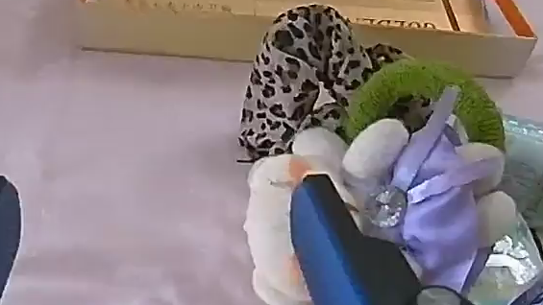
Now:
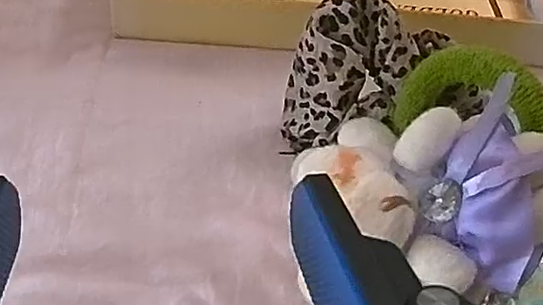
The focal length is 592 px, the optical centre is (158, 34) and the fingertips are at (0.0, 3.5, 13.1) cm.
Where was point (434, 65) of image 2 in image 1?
[386, 78]
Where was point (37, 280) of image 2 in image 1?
[13, 280]
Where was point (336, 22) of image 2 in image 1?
[291, 37]
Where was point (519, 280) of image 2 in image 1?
[465, 282]
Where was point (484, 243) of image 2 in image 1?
[430, 246]
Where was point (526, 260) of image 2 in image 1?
[470, 263]
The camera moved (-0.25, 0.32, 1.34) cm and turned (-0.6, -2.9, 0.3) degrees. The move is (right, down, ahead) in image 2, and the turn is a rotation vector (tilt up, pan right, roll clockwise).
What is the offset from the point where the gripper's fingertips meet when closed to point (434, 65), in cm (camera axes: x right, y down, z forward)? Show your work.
In image 1: (386, 78)
Lens distortion: too large to triangulate
Estimated depth ≈ 23.6 cm
Right of the camera ≈ 12.0 cm
Down from the camera ≈ 1.4 cm
Offset = (right, down, depth) - fingertips = (12.0, 1.4, 23.6) - (0.0, 3.5, 13.1) = (12.0, -2.1, 10.5) cm
Would closing now pinch that exact spot? no
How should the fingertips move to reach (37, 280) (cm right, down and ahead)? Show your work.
In image 1: (13, 280)
Lens distortion: too large to triangulate
Estimated depth ≈ 22.5 cm
Right of the camera ≈ -5.0 cm
Down from the camera ≈ 10.1 cm
Offset = (right, down, depth) - fingertips = (-5.0, 10.1, 22.5) - (0.0, 3.5, 13.1) = (-5.0, 6.6, 9.4) cm
Would closing now pinch that exact spot? no
